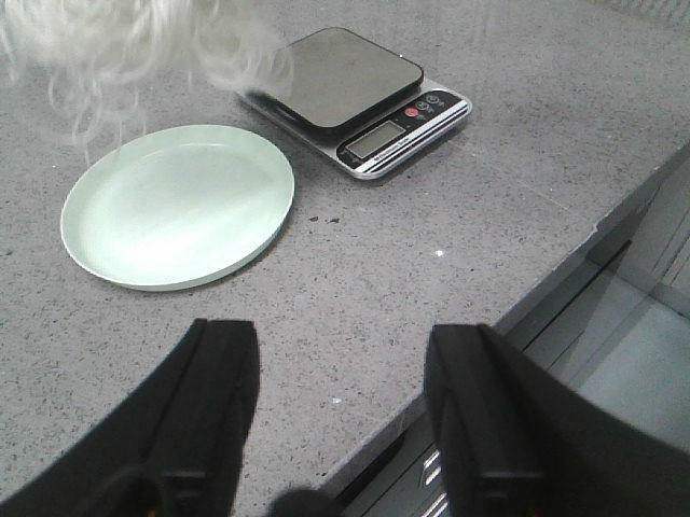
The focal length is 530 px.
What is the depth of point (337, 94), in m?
0.489
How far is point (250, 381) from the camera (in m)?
0.102
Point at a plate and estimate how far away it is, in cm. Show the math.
Pixel: (185, 204)
Endpoints: (62, 231), (293, 185)
Apparent size = sqrt((293 - 62)^2 + (231 - 185)^2) = 236 px
Real size: about 18.0 cm
Depth = focal length * real size / apparent size = 530 * 18.0 / 236 = 40.4 cm
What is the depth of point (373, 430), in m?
0.309
